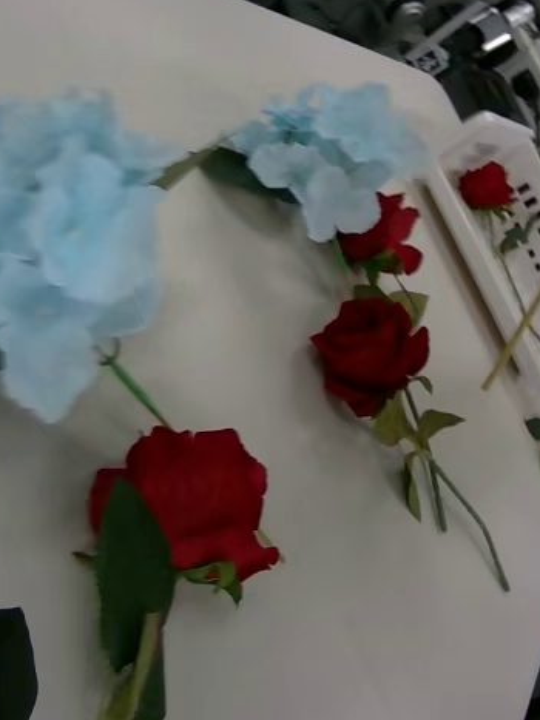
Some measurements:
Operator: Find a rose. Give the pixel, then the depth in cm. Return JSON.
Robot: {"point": [486, 185], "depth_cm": 84.0}
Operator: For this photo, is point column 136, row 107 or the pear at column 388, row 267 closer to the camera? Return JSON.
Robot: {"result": null}
